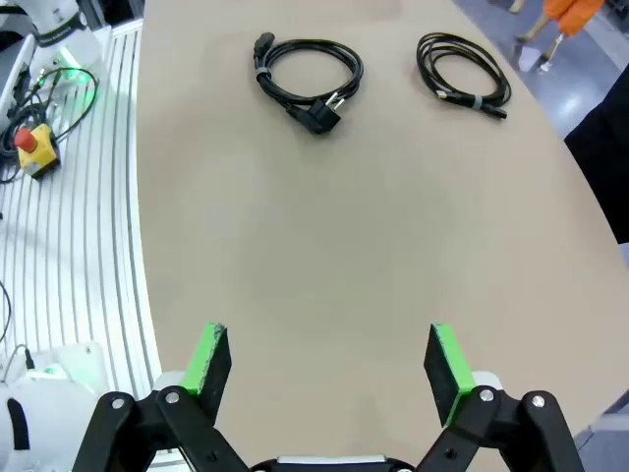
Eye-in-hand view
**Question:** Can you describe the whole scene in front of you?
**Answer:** A beige tabletop fills most of the view, with two coiled black cables lying near its far side and my open two-fingered gripper at the near edge. To the left is a grooved metal surface with white robot equipment and a yellow box with a red button on it. Beyond the table on the right, there is a grey floor, something orange and a dark shape.

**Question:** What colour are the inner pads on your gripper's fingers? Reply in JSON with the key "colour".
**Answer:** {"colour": "green"}

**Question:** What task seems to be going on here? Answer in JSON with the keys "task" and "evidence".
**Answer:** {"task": "probably picking up or handling coiled cables", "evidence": "your open, empty gripper is over a table where two coiled cables are the only items lying on it"}

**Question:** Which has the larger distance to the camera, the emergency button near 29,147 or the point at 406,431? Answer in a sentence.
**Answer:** I think the emergency button near 29,147.

